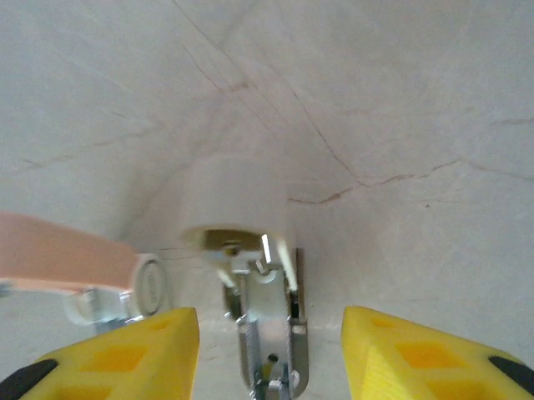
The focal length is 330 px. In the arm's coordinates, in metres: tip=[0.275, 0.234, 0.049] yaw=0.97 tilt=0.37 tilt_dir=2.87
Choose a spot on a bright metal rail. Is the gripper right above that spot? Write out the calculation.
Bright metal rail: pixel (271, 287)
Spot straight below the gripper: (274, 298)
Gap right in the picture ≈ 0.000 m
Gap up in the picture ≈ 0.004 m
Picture right, in the arm's axes = (cos(yaw), sin(yaw)) = (cos(0.97), sin(0.97)) = (0.565, 0.825)
Picture up, in the arm's axes = (-sin(yaw), cos(yaw)) = (-0.825, 0.565)
Move = gap right × picture right + gap up × picture up = 0.000 × (0.565, 0.825) + 0.004 × (-0.825, 0.565) = (-0.003, 0.002) m
Goal = tip + move = (0.275, 0.234) + (-0.003, 0.002) = (0.272, 0.236) m
Length of the move = √((-0.003)² + 0.002²) = 0.004 m
Lined up (within 0.02 m)? 0.004 < 0.02, so yes
